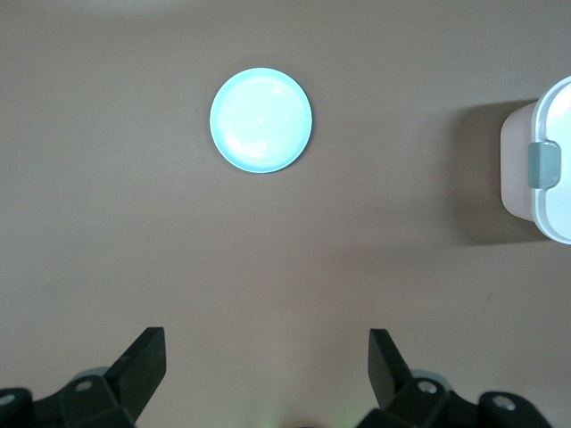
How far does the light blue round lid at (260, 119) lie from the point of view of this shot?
63.4 centimeters.

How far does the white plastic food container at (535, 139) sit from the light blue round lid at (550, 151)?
2.4 centimeters.

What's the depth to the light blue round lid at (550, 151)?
47.6 centimeters.

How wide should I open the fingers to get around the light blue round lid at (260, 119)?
18.4 centimeters.

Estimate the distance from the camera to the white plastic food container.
48.4 centimeters.

